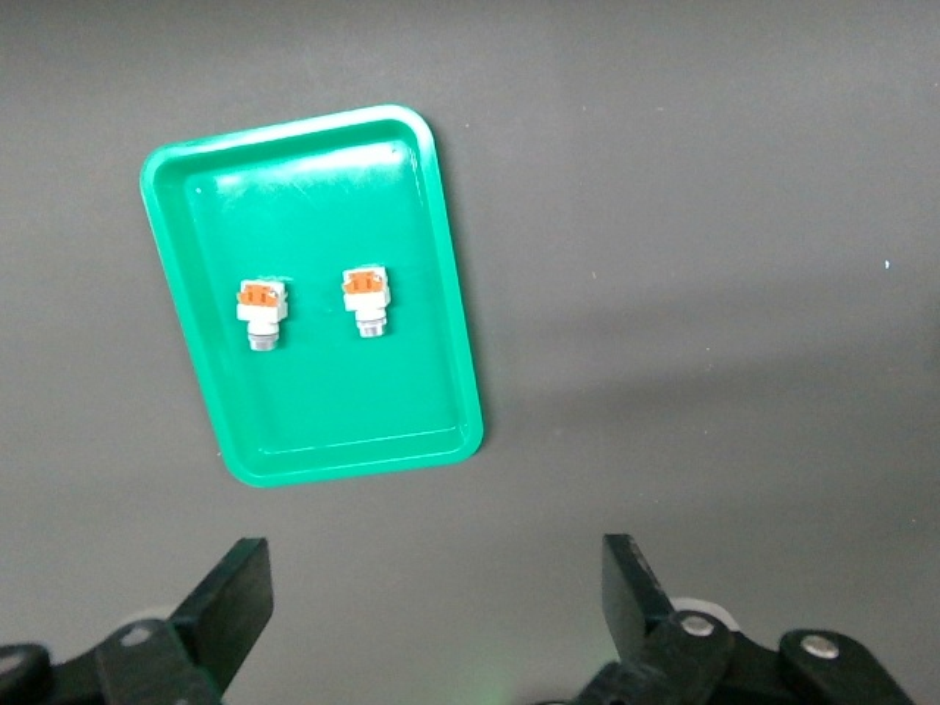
<question>15 inches wide hole, the green tray at (295,204) pass or not
Answer yes or no.</question>
<answer>yes</answer>
